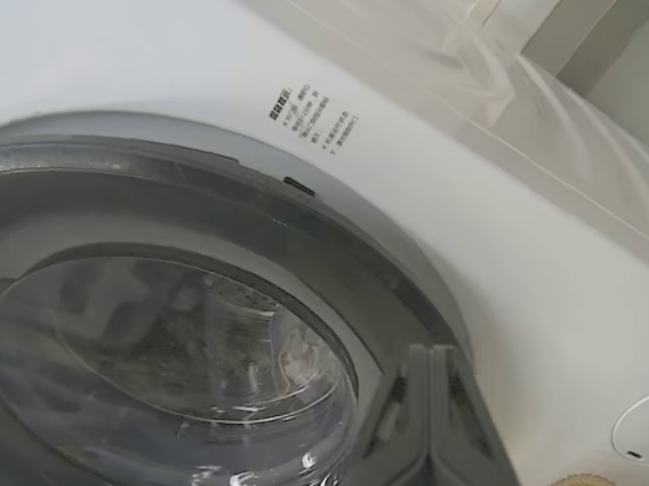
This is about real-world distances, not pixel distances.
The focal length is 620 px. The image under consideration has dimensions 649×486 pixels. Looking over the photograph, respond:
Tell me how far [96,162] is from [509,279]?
0.849 ft

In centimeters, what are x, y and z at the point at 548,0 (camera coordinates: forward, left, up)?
(105.9, -40.1, 43.5)

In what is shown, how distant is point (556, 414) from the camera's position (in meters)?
0.466

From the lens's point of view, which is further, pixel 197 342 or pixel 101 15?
pixel 197 342

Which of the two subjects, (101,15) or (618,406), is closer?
(101,15)

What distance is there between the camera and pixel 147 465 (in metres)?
0.578

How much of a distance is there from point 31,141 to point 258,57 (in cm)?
12.8

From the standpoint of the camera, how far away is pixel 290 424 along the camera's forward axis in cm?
55.3

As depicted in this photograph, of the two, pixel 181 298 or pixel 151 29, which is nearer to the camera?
pixel 151 29

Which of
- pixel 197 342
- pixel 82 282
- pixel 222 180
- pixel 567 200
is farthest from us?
pixel 197 342

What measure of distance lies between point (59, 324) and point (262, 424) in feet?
0.630

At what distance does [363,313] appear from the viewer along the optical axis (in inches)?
14.63

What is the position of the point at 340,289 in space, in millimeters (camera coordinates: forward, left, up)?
(364, -10, -29)

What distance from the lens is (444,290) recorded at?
387 millimetres

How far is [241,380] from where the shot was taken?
54.2 centimetres

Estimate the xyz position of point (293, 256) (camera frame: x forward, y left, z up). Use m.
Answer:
(0.354, 0.016, -0.008)

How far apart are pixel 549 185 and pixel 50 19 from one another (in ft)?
0.998

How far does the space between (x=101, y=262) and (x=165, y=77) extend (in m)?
0.144

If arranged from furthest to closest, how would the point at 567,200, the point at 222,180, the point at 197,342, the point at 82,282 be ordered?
1. the point at 197,342
2. the point at 82,282
3. the point at 567,200
4. the point at 222,180

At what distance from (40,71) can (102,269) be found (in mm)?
139

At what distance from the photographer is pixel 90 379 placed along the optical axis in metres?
0.542

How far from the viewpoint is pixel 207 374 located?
1.772ft

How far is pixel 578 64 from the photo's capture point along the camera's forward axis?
98.2cm
